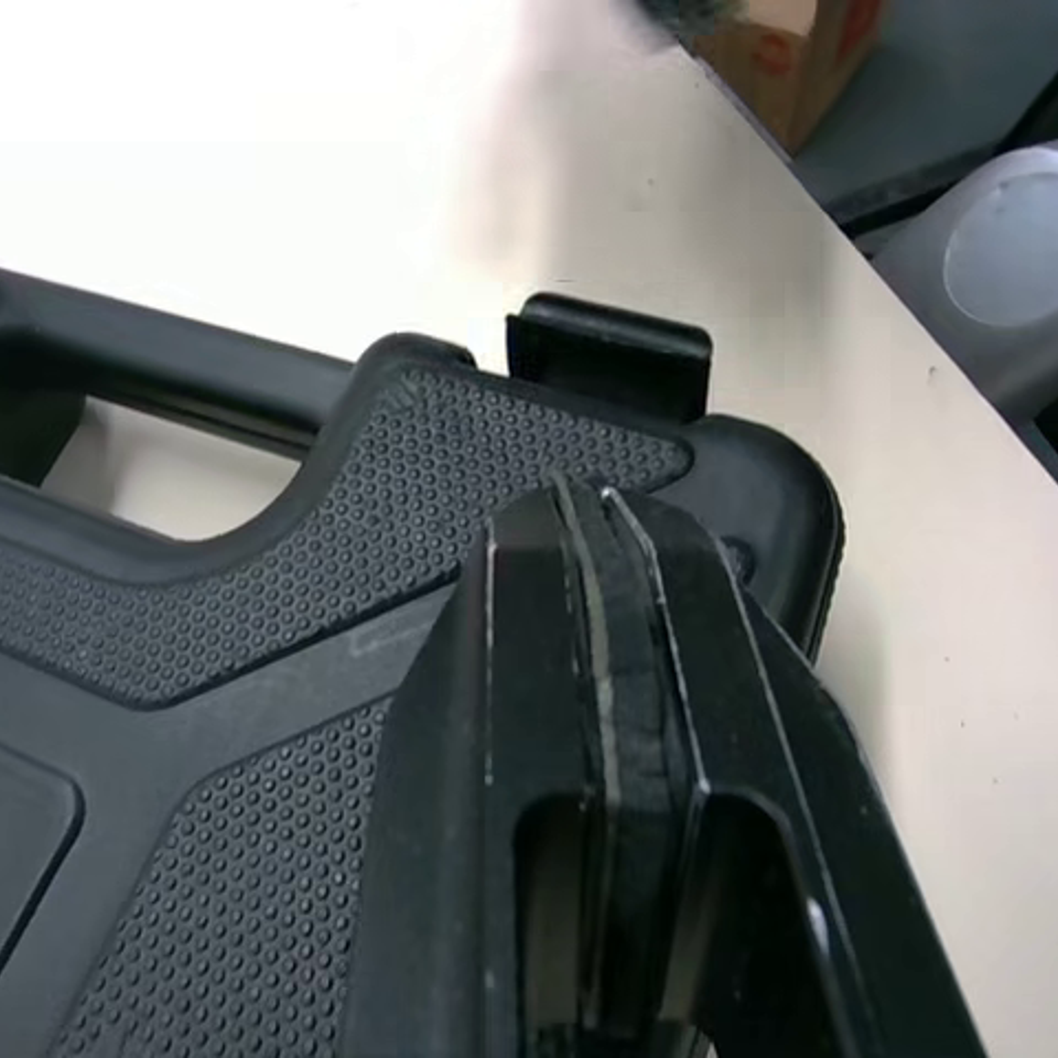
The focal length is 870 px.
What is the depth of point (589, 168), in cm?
21.3
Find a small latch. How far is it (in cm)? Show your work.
Position in the image: (607, 353)
Edges: (507, 331), (709, 380)
Size in the image = √((709 − 507)² + (380 − 331)²) = 208 px
True size ≈ 3.1 cm
Depth = focal length × true size ÷ size in the image = 870 × 3.1 ÷ 208 = 13.0 cm
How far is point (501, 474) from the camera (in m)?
0.114
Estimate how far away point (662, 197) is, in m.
0.205
